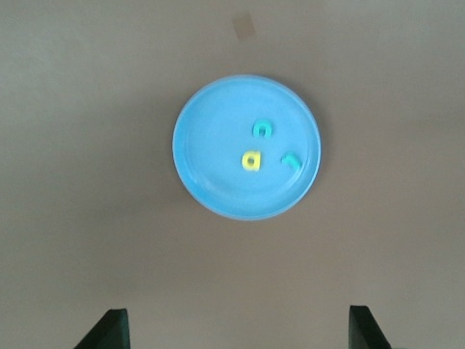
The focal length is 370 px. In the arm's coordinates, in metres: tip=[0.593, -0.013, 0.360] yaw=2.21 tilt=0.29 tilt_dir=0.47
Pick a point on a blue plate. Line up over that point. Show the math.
Blue plate: pixel (247, 146)
Going straight down, the gripper lands at: (270, 121)
Offset right in the picture ~ -0.031 m
Offset up in the picture ~ -0.035 m
Picture right, in the arm's axes = (cos(yaw), sin(yaw)) = (cos(2.21), sin(2.21)) = (-0.597, 0.803)
Picture up, in the arm's axes = (-sin(yaw), cos(yaw)) = (-0.803, -0.597)
Move = offset right * picture right + offset up * picture up = -0.031 * (-0.597, 0.803) + (-0.035) * (-0.803, -0.597) = (0.047, -0.004) m
Goal = tip + move = (0.593, -0.013) + (0.047, -0.004) = (0.640, -0.017) m
Distance to move = sqrt(0.047**2 + (-0.004)**2) = 0.047 m
Lined up to begin with (within 0.02 m)? 0.047 >= 0.02, so no
